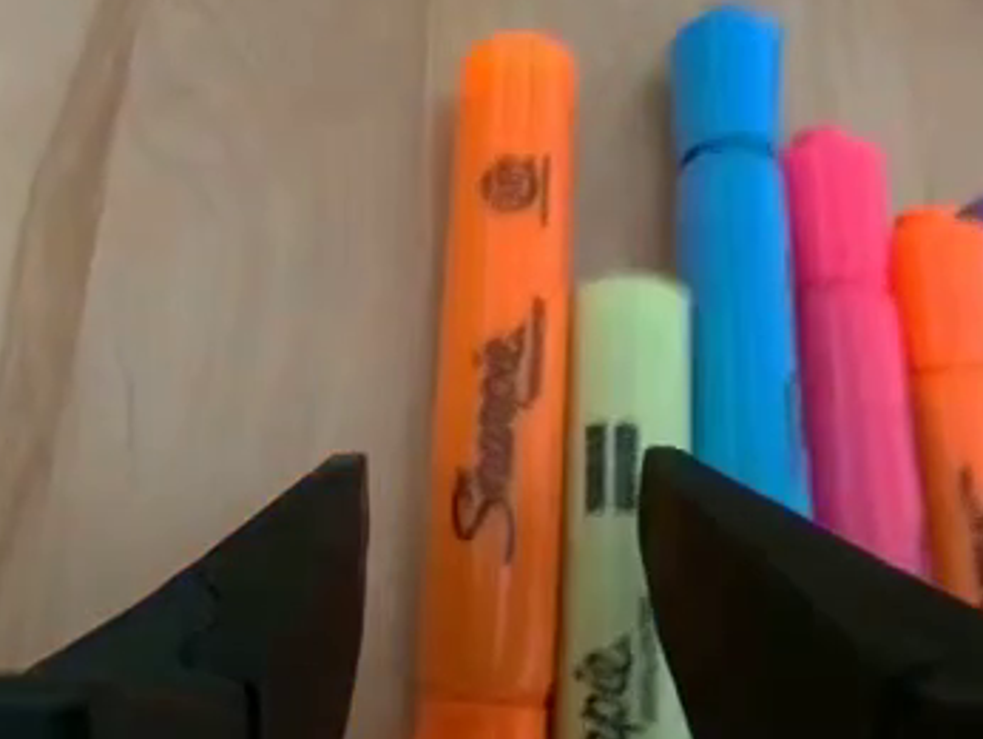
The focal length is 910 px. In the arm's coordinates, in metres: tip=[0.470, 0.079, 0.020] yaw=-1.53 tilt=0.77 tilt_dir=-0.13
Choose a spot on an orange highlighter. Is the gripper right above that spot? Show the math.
Orange highlighter: pixel (504, 439)
Where the gripper would land: (496, 483)
Error right in the picture ~ 0.001 m
Error up in the picture ~ 0.005 m
Picture right, in the arm's axes = (cos(yaw), sin(yaw)) = (cos(-1.53), sin(-1.53)) = (0.041, -0.999)
Picture up, in the arm's axes = (-sin(yaw), cos(yaw)) = (0.999, 0.041)
Move = error right * picture right + error up * picture up = 0.001 * (0.041, -0.999) + 0.005 * (0.999, 0.041) = (0.005, -0.001) m
New position = tip + move = (0.470, 0.079) + (0.005, -0.001) = (0.475, 0.078) m
Distance to move = sqrt(0.005**2 + (-0.001)**2) = 0.005 m
Lined up (within 0.02 m)? 0.005 < 0.02, so yes
